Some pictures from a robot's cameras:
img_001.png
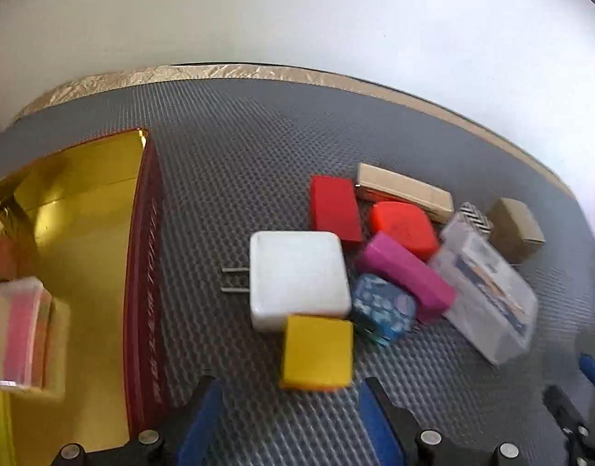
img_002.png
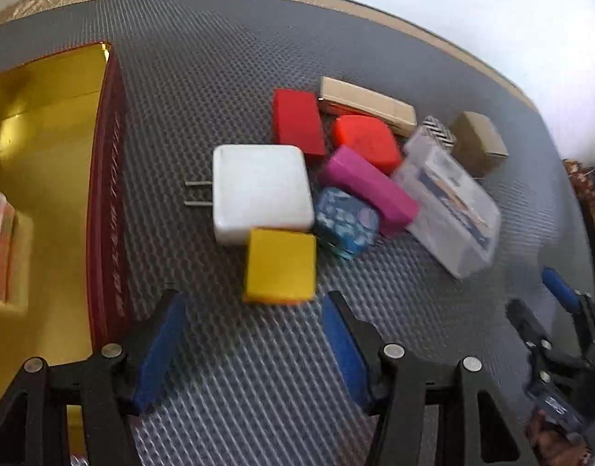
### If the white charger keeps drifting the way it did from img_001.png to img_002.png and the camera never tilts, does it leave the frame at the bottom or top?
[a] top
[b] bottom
a

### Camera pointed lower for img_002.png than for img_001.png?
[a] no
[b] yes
b

